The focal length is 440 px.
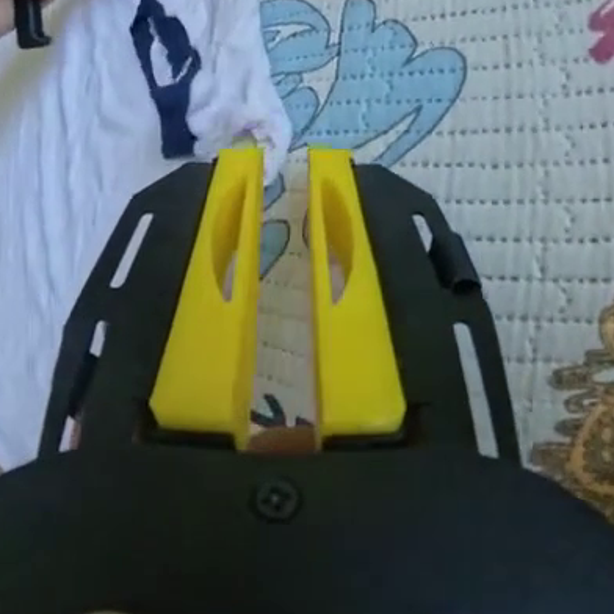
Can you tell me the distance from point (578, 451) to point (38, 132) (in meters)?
0.391

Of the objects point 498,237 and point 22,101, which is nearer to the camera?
point 498,237

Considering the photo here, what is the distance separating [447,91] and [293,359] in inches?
4.61

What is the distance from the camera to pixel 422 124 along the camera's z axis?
0.491ft

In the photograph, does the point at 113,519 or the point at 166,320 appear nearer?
the point at 113,519

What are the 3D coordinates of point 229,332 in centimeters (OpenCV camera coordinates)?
(-1.3, 0.5, 7.6)

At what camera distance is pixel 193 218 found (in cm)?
9.1

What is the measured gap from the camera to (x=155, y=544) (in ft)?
0.164

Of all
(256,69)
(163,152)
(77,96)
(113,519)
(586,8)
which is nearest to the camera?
(113,519)

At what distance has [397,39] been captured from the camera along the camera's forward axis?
15.3cm

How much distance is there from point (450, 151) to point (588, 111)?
0.051 meters

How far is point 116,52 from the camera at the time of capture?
0.250 metres

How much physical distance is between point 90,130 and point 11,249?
122 millimetres

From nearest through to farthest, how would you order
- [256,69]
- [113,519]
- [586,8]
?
[113,519]
[586,8]
[256,69]

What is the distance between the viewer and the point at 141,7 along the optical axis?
0.240 m

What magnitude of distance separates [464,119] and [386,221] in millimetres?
79

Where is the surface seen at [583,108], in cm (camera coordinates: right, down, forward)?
(9.5, -5.9, 12.2)

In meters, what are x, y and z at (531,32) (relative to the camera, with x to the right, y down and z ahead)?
(0.086, -0.094, 0.128)

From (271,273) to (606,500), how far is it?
0.147m

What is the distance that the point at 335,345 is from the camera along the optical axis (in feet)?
0.246

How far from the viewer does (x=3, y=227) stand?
31.0 centimetres

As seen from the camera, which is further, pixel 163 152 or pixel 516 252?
pixel 163 152

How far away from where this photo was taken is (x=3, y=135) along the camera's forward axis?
0.336 metres
